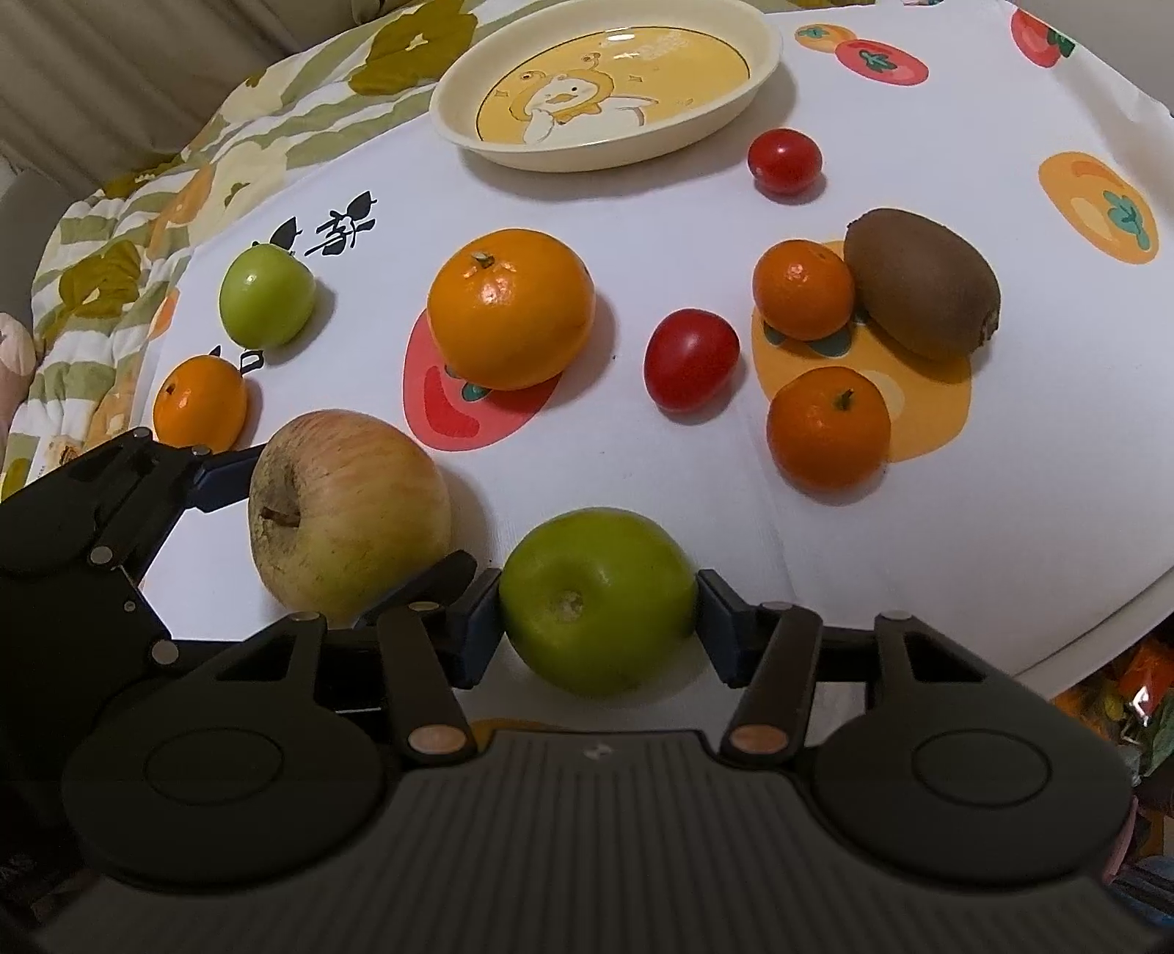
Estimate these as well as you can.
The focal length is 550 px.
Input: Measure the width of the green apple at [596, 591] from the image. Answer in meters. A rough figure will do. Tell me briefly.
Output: It's about 0.04 metres across.
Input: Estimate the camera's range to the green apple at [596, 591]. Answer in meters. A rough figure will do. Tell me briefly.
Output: Roughly 0.11 metres from the viewpoint.
